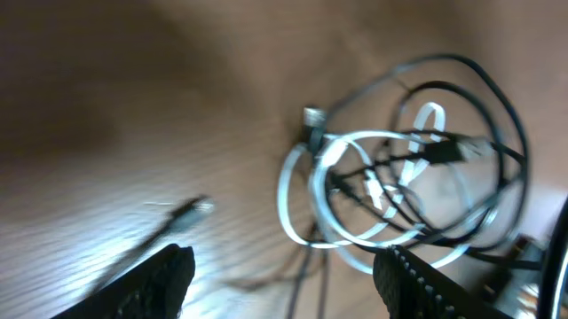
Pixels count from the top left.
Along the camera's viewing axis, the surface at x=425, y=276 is seven centimetres out.
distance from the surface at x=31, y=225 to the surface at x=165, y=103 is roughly eight centimetres
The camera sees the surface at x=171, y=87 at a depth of fifteen centimetres.
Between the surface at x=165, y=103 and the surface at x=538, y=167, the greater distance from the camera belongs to the surface at x=538, y=167.
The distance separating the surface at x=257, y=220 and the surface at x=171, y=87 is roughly nine centimetres.
